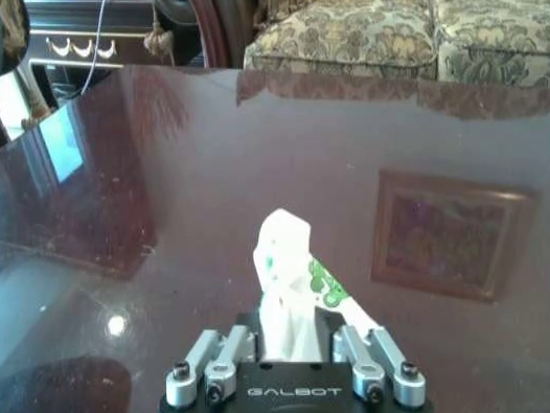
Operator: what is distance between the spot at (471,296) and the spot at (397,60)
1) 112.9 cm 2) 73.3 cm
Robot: 2
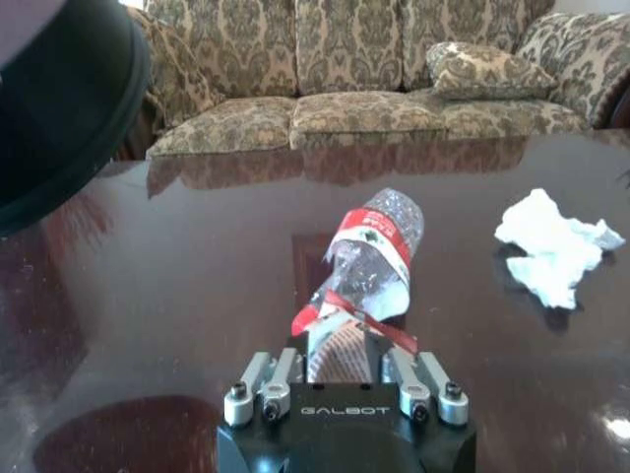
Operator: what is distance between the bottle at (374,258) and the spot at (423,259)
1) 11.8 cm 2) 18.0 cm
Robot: 1
